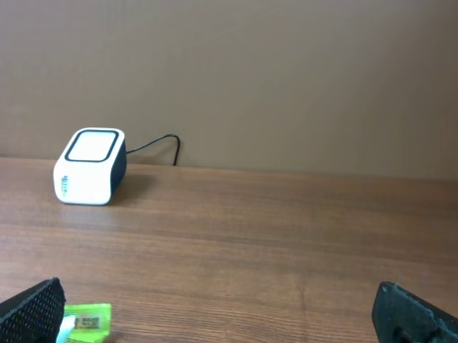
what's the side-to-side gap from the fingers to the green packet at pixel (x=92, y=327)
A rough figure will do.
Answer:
Probably 4 inches left.
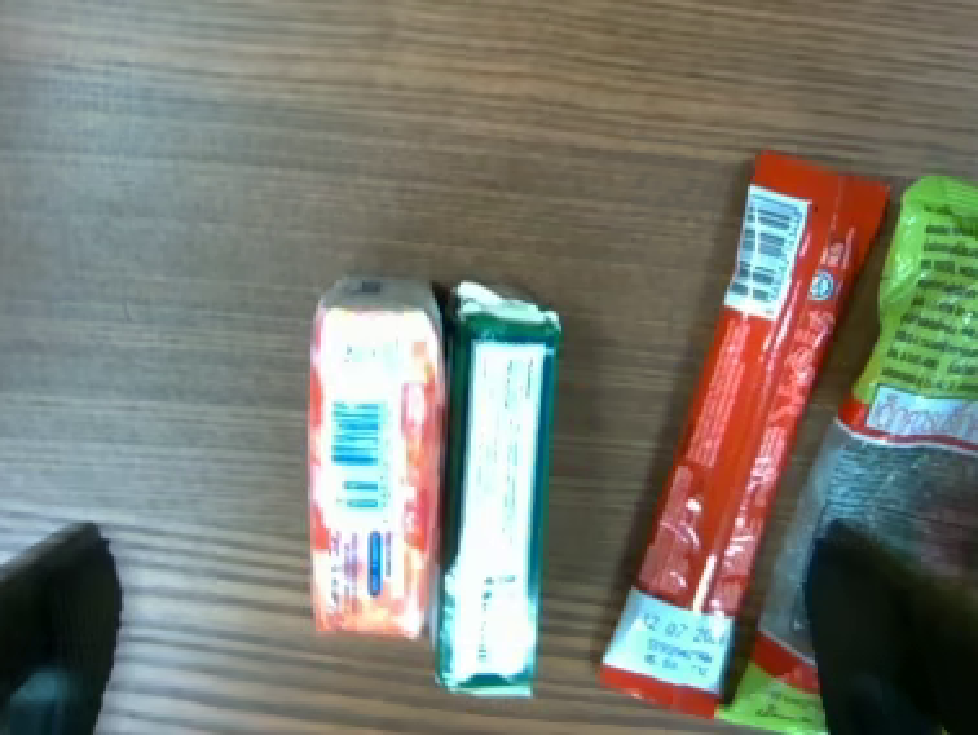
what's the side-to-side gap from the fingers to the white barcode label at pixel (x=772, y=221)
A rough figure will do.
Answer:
Probably 3 inches right.
